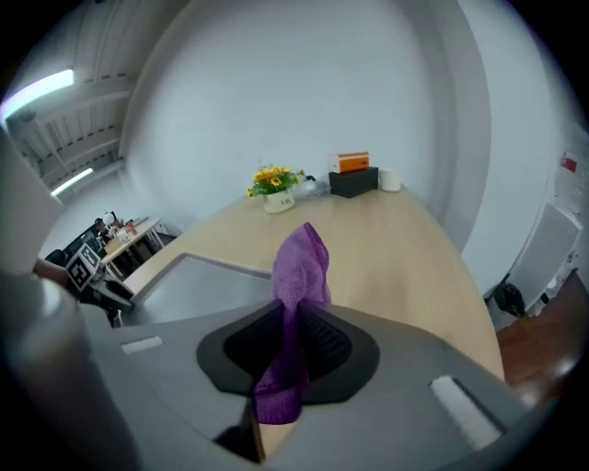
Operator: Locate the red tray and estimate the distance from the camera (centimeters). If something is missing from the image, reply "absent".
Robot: absent
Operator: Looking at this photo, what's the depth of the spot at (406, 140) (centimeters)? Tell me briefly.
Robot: Close to 48.6 cm.
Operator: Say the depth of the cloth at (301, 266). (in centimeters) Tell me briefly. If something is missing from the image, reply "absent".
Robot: Roughly 9.8 cm from the viewpoint.
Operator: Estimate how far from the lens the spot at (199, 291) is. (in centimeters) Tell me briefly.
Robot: Maybe 24.3 cm.
